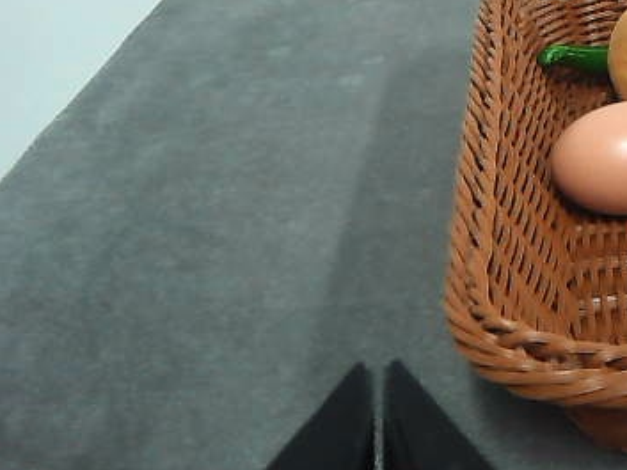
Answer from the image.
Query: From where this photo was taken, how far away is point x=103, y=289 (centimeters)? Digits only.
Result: 36.3
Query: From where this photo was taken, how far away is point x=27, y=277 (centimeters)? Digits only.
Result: 38.4
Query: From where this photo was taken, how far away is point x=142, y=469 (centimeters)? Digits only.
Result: 27.7
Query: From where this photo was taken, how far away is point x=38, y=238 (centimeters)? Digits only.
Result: 41.1
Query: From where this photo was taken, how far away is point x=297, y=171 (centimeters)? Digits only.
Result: 41.0
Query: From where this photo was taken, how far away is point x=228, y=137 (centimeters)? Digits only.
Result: 45.6
